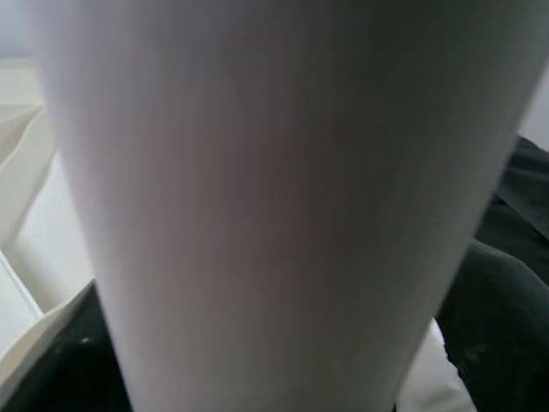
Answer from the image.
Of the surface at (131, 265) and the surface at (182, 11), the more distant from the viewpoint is the surface at (131, 265).
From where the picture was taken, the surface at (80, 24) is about 9.2 centimetres away.
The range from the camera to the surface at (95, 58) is 8.0 centimetres.
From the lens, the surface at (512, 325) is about 6.1 centimetres away.
